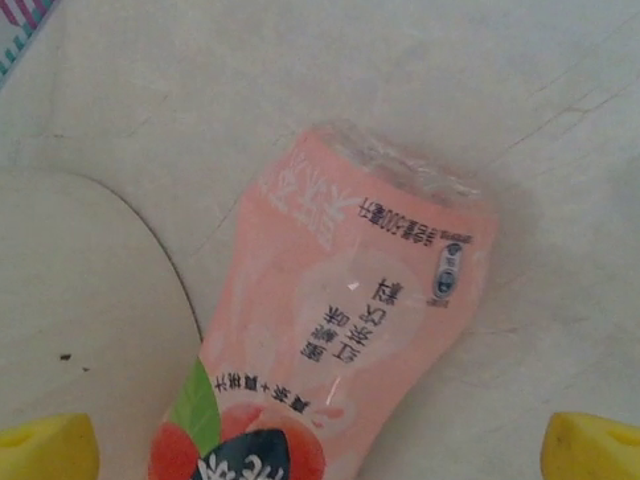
Depth reading at the pink bottle at <337, 364>? Round it. Tell me briefly. -> Roughly 5 inches from the viewpoint.
The spot at pixel <303, 70> — depth? Round it. Tell me briefly. -> Roughly 8 inches.
Give me the range from the camera to the spot at pixel <117, 135>. Round it. Tell me briefly. -> Its depth is about 10 inches.
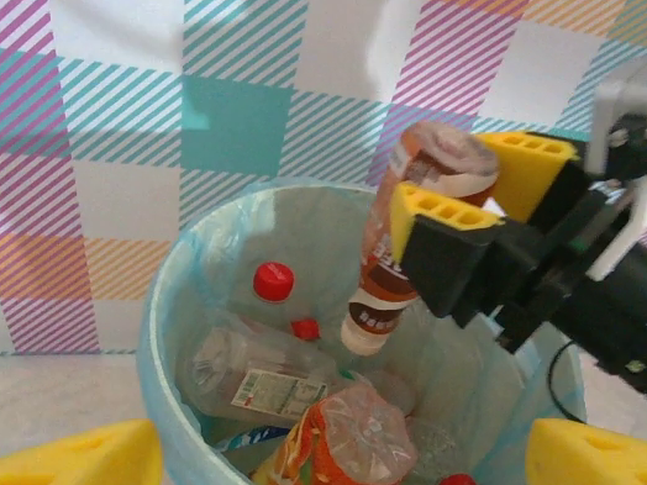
Depth reading at the spot at pixel <206, 35>? Round it. Tell me briefly. -> Roughly 14 inches from the viewpoint.
The bin at <168, 335> — depth? Round it. Tell me briefly. -> Roughly 10 inches.
Give me the range from the camera to the brown-labelled plastic bottle at <383, 275>. Round it. Tell me briefly. -> Its depth is about 11 inches.
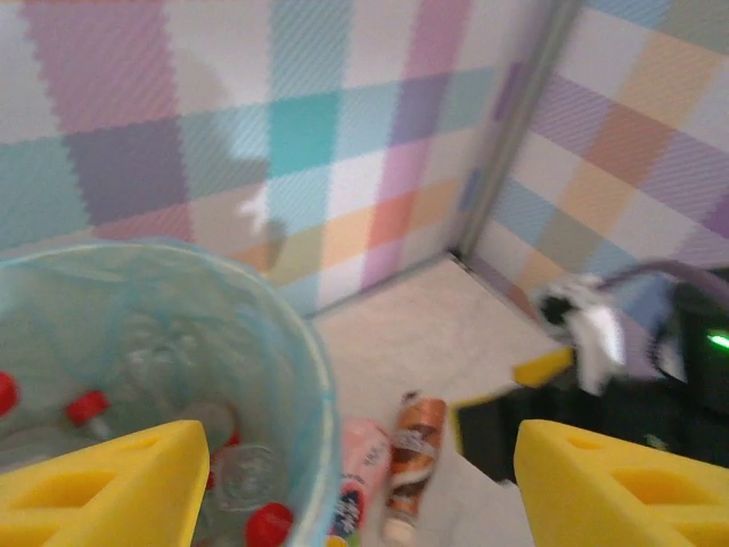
Depth reading at the spot at pixel <368, 32>? Round it. Tell me briefly. -> Roughly 17 inches from the viewpoint.
The bin at <310, 343> — depth? Round it. Tell me briefly. -> Roughly 11 inches.
Give me the range from the camera to the spot at pixel <286, 435>. Round it. Tell me briefly. -> Its depth is about 13 inches.
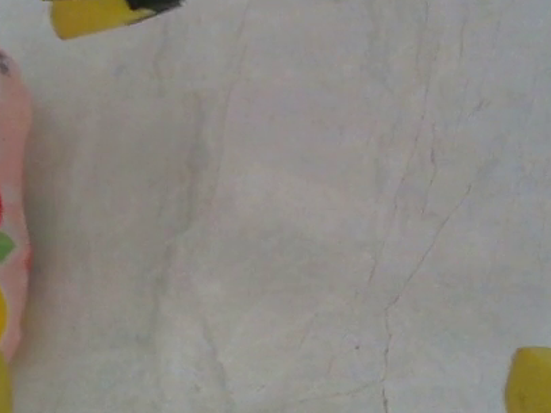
Depth reading at the spot at pixel <372, 272>? Round it. Tell me briefly. -> Roughly 11 inches from the viewpoint.
The spot at pixel <502, 266> — depth? Round it. Tell me briefly. -> Roughly 12 inches.
Give me the range from the camera to the spot at pixel <435, 11>. Round it. Tell me briefly. -> Its depth is about 14 inches.
